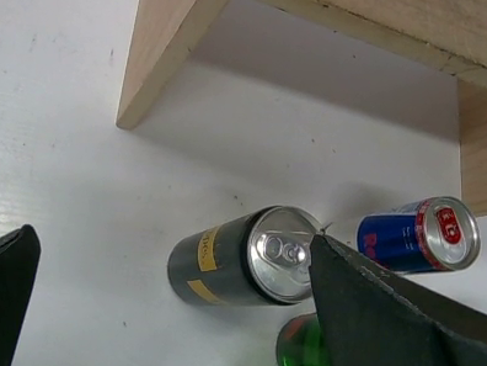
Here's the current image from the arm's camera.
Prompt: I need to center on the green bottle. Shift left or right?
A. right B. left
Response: A

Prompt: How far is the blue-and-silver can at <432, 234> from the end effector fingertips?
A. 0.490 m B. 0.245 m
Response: B

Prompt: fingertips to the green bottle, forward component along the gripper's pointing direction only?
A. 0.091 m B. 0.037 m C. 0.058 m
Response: C

